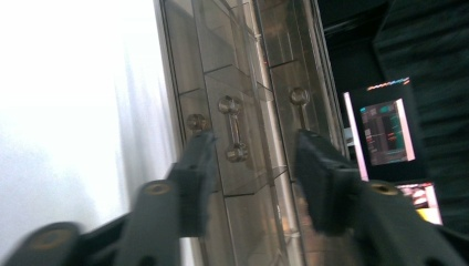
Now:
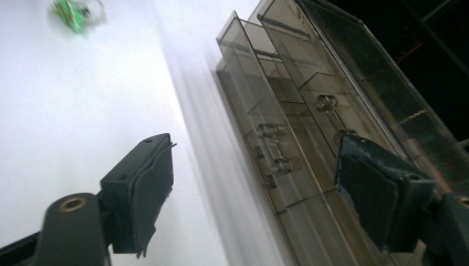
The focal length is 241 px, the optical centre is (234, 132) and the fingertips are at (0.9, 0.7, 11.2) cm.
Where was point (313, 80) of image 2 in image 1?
[289, 66]
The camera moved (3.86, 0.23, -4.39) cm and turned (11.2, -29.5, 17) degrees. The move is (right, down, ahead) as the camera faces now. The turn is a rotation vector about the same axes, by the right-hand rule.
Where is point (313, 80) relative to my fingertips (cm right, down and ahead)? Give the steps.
Match in image 1: (289, 66)
Lens distortion: small
With the camera's turn undone = (289, 66) rotated by (-11.2, 29.5, -17) degrees = (421, 67)
Parallax in x = 421 − 313 = 108 px
Pixels from centre = 421 − 234 = 187 px
Depth = (focal length × move right − pixels from centre × move ahead) ÷ parallax = (241 × 3.86 − 187 × (-4.39)) ÷ 108 = (930.26 − (-820.93)) ÷ 108 = 1751.19 ÷ 108 = 16.2 cm
Right of the camera = (x − centre x) × depth ÷ focal length = (313 − 234) × 16.2 ÷ 241 = 5.3 cm
Down from the camera = (y − centre y) × depth ÷ focal length = (80 − 132) × 16.2 ÷ 241 = -3.5 cm
Offset = (right, down, depth) − fingertips = (5.3, -3.5, 16.2) − (0.9, 0.7, 11.2) = (4.4, -4.2, 5.0) cm
Between the fingers? no
